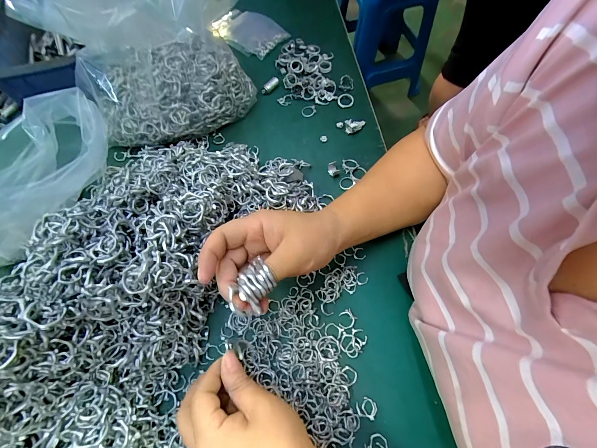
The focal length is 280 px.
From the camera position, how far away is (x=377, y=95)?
4.207ft

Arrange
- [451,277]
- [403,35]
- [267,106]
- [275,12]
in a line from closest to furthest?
[451,277]
[267,106]
[275,12]
[403,35]

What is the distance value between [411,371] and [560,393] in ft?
0.544

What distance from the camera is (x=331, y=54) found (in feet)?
1.512

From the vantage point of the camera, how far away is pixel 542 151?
0.547 ft

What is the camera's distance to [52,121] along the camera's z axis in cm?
32.6

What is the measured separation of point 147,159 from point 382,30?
3.742ft

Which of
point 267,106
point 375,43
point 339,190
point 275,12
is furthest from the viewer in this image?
point 375,43

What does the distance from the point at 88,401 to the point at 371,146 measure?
0.422 m

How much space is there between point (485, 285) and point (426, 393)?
0.151 m

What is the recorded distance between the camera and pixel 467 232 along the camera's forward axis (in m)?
0.220

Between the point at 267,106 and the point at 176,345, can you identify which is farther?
the point at 267,106

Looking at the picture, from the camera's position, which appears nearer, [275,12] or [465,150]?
[465,150]

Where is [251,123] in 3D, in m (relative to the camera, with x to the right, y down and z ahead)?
(-0.072, -0.155, 0.431)

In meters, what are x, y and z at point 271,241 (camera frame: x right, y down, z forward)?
(-0.023, 0.015, 0.235)

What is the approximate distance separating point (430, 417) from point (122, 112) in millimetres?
522

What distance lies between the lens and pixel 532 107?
170mm

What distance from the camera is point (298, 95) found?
0.436 m

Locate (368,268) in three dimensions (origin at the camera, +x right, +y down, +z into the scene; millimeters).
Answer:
(82, 53, 329)

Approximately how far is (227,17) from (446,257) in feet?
1.774

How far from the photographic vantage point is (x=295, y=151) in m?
0.401

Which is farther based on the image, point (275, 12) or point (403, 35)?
point (403, 35)

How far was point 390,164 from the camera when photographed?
1.027 ft
